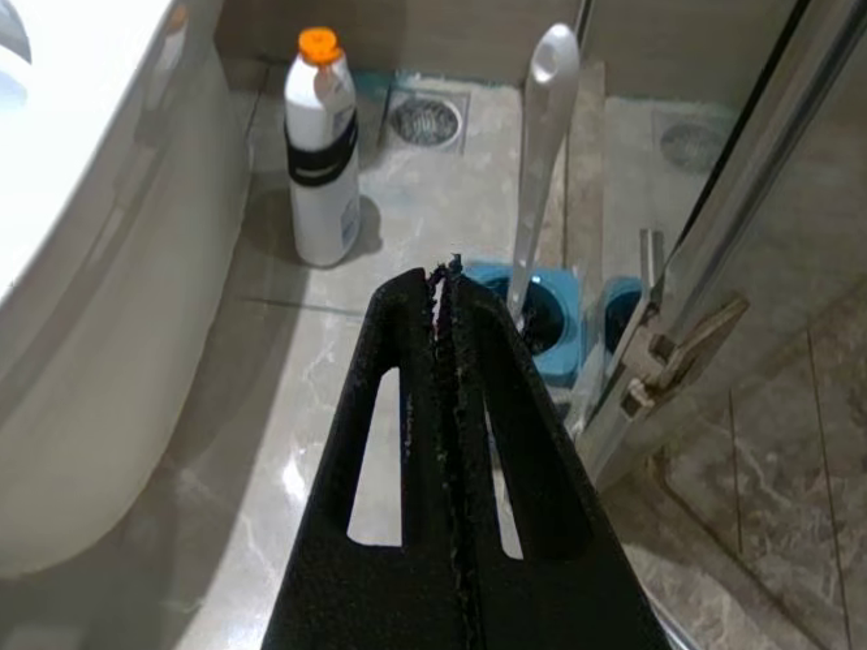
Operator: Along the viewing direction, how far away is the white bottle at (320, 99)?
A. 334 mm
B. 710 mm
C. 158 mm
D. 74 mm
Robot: B
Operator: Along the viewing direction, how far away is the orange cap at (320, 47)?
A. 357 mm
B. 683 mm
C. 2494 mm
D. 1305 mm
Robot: B
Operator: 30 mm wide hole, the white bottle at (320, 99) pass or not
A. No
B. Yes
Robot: A
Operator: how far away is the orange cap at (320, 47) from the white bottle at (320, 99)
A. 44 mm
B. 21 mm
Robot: A
